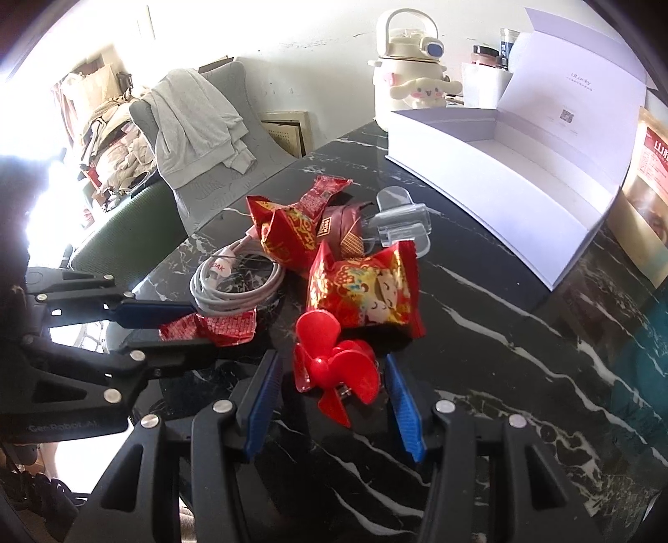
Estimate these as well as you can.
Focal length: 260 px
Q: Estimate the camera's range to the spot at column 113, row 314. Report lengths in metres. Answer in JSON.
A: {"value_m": 0.10}
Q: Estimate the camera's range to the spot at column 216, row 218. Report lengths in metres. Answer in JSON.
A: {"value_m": 0.22}
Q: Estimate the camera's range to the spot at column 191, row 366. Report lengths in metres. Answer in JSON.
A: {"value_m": 0.11}
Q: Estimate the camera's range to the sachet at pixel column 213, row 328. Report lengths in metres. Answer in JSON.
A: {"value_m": 0.13}
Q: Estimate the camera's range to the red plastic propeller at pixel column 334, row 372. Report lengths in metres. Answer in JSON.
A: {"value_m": 0.10}
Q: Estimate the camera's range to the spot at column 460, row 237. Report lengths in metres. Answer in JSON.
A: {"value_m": 0.17}
